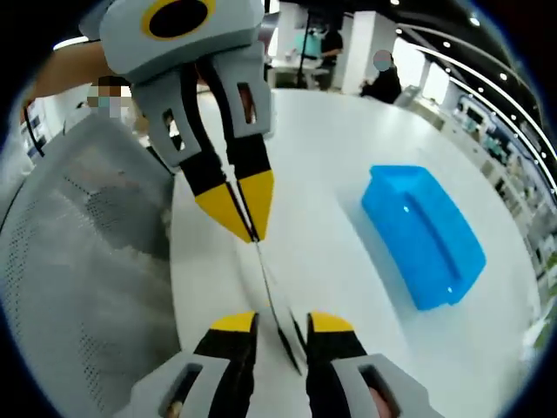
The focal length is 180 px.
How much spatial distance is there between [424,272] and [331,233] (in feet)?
0.35

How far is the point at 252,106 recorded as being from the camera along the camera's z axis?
0.09 m

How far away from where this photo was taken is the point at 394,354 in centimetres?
11.2

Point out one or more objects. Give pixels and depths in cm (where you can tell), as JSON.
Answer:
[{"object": "bench", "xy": [331, 157], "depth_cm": 27.9}, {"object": "blue container", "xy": [426, 235]}, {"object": "tweezers", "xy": [268, 292], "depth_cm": 14.9}]

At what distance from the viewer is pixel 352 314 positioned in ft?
0.45

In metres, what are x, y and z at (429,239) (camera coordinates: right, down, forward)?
(0.202, 0.023, 0.189)

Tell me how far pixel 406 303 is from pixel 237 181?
0.628ft

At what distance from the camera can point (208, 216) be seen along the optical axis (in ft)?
0.63

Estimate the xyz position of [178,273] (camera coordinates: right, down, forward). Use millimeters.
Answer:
(-95, 47, 149)

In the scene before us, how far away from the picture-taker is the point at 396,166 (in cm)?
19.1

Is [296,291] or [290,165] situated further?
[290,165]

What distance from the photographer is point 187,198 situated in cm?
20.6

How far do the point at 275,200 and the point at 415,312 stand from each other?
20.2cm

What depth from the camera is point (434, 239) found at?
0.19 m

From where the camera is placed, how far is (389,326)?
5.12 inches

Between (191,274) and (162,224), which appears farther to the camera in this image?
(162,224)

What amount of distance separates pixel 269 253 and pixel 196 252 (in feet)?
0.24
